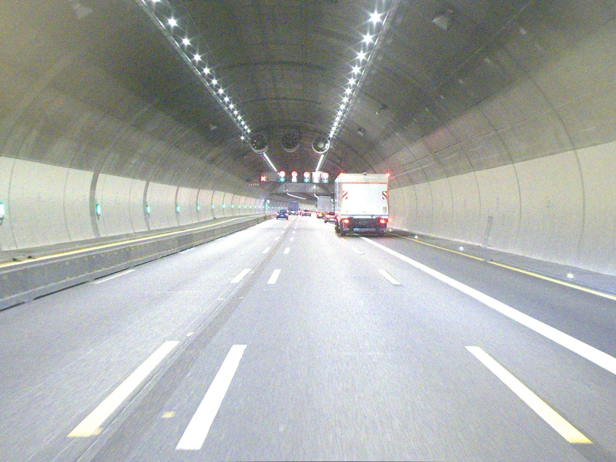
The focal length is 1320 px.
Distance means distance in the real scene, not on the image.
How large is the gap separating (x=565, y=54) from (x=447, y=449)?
882 inches

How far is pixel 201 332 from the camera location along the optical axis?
15.6m

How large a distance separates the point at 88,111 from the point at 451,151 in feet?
65.8

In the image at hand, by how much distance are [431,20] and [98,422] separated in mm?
29820

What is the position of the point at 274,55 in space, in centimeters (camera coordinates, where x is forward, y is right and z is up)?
(5811, -147, 769)

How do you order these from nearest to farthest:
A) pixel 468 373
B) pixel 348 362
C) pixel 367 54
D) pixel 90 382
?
pixel 90 382
pixel 468 373
pixel 348 362
pixel 367 54

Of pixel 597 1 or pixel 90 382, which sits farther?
pixel 597 1

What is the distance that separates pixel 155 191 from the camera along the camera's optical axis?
79284 millimetres

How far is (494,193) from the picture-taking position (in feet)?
172

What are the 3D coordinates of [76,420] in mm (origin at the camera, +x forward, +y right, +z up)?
(9310, -1629, -1328)

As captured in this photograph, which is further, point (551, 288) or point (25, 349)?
point (551, 288)

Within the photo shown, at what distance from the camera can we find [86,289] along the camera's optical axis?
23.7 metres

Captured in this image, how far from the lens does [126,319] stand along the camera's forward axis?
58.0 feet

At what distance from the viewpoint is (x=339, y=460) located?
7.97 metres

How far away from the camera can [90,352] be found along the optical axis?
13.7m

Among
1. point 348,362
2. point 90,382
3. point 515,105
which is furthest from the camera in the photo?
point 515,105

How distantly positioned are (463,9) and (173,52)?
1848cm

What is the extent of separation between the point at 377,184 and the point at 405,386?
5822cm

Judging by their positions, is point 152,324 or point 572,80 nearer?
point 152,324

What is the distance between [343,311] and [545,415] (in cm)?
961

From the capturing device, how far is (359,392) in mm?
10831

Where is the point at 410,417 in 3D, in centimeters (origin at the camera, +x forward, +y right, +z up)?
(963, 75, -135)

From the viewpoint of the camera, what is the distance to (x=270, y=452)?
8210 mm
